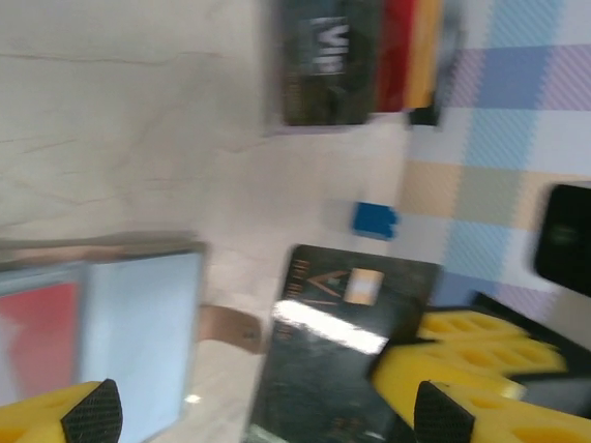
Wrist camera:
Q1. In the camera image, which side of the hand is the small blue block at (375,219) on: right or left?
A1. Right

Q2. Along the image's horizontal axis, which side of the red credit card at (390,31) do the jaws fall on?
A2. Left

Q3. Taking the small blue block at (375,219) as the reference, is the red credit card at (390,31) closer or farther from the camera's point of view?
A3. Closer

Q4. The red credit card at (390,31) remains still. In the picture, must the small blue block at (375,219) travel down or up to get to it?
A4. Up

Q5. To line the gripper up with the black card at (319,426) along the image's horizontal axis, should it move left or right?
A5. Right

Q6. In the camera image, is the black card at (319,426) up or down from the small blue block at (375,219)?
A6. Down

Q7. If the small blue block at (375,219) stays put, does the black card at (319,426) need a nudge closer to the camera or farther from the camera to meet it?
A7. Farther

